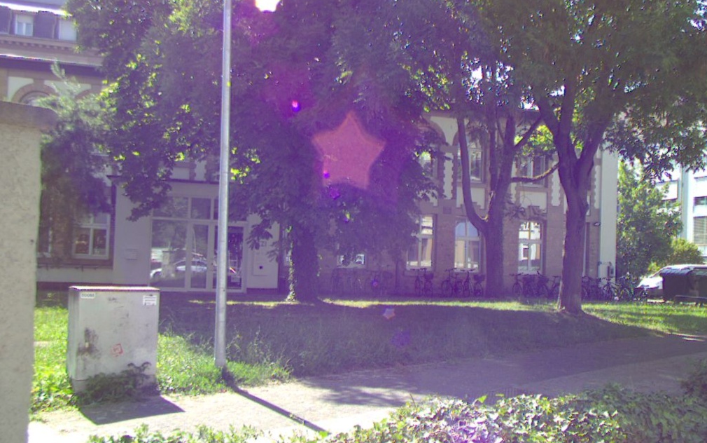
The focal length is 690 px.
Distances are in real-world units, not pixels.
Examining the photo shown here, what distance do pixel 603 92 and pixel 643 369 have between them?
242 inches

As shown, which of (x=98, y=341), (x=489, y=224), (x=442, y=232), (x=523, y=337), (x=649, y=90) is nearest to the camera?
(x=98, y=341)

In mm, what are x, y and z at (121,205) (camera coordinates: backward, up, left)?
(-23482, 510, 7826)

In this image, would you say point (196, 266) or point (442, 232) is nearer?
point (196, 266)

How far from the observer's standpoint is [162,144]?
1815 centimetres

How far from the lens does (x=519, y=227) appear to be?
29276 millimetres

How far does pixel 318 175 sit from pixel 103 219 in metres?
15.0

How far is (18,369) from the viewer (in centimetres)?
686

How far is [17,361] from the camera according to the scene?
7401mm

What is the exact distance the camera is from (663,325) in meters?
14.3

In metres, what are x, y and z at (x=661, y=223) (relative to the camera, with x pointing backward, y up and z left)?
(-43.70, -0.13, -19.35)

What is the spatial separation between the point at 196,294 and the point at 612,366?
606 inches

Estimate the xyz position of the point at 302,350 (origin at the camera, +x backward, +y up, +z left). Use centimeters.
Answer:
(-842, -151, 62)

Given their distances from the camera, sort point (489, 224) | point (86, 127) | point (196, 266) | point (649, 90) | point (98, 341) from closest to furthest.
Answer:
point (98, 341) → point (649, 90) → point (86, 127) → point (489, 224) → point (196, 266)

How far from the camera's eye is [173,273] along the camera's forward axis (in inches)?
1008

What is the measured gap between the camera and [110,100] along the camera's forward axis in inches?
744

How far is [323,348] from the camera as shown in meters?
9.13

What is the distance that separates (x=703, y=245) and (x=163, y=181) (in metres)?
46.6

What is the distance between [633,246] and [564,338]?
3685cm

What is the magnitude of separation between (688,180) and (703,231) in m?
4.36

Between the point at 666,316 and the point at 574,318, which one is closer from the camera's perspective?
the point at 574,318

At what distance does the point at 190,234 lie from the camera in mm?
24107

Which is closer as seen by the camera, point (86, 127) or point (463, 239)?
point (86, 127)
